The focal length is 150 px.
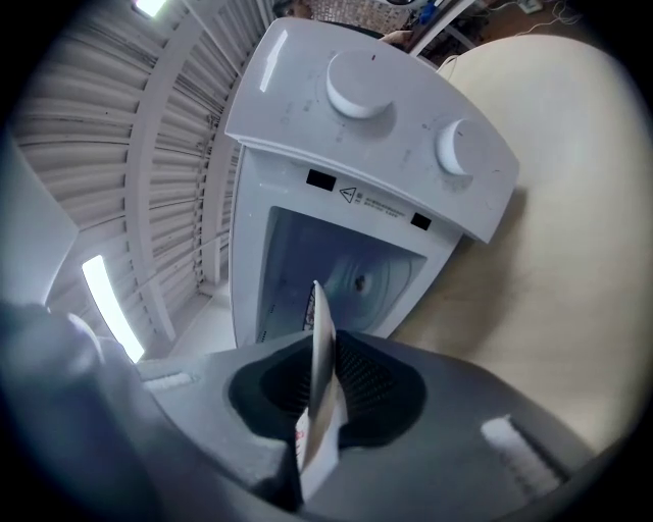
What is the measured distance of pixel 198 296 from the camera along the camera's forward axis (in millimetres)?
2481

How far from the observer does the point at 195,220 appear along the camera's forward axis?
2.08 metres

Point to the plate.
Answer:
(318, 357)

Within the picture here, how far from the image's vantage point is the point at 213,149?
1.80 meters

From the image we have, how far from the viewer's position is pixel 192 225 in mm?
2038

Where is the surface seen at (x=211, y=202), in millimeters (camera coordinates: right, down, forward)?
(-2058, -965, 2167)

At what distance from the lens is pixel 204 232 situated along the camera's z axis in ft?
7.73

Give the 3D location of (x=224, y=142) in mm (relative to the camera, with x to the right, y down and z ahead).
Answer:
(-1674, -1828, 1785)

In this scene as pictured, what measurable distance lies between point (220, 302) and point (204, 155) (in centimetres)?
273.2

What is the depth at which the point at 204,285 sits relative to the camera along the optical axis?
8.712ft

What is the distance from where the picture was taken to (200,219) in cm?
221.5

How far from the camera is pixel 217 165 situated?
6.331ft
